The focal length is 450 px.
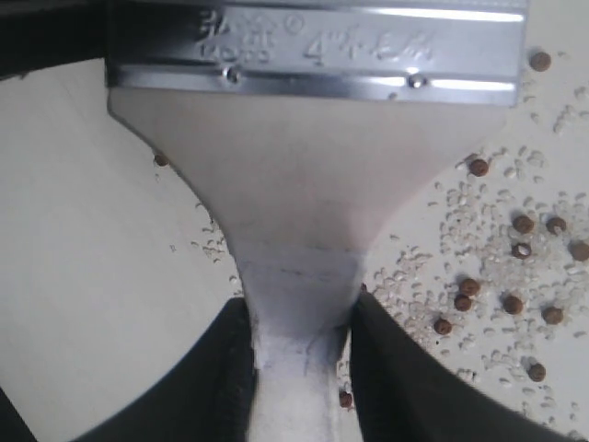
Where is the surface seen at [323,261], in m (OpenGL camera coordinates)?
(0.007, -0.014, -0.107)

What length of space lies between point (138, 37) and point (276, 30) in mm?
29

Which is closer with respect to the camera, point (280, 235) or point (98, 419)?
point (280, 235)

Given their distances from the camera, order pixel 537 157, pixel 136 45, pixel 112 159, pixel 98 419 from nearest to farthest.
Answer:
pixel 136 45, pixel 537 157, pixel 112 159, pixel 98 419

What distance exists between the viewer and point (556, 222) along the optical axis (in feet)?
0.650

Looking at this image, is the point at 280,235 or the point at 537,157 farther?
the point at 537,157

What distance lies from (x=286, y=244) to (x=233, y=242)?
0.041 feet

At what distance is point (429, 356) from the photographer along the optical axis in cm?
9.0

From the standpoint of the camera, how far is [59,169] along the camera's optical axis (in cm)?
28.7

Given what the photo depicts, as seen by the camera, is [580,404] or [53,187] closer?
[580,404]

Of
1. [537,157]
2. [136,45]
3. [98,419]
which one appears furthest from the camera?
[98,419]

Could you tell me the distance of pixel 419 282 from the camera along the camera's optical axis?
8.67 inches

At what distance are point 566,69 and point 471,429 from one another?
0.180 meters

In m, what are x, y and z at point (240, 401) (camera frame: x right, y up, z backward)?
(-0.012, -0.047, -0.108)

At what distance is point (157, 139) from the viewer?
0.102 metres

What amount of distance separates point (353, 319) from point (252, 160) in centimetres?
4.6

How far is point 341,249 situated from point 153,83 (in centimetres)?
5.6

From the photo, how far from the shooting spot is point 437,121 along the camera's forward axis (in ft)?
0.326

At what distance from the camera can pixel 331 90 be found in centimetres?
9.8

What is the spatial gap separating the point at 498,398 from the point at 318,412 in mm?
139

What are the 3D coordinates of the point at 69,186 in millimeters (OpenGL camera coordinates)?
(-139, 10, -285)

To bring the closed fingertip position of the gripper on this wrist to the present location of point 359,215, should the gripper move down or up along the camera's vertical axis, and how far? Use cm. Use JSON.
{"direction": "up", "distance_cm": 3.1}

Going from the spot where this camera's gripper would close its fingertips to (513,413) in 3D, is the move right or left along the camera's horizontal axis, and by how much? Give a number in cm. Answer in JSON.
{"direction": "right", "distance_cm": 3.2}

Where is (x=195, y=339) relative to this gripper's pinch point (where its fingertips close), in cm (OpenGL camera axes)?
(-5.8, -4.6, -14.6)

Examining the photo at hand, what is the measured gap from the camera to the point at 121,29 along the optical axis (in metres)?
0.096

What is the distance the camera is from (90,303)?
0.289 meters

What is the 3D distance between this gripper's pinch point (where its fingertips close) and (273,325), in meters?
0.012
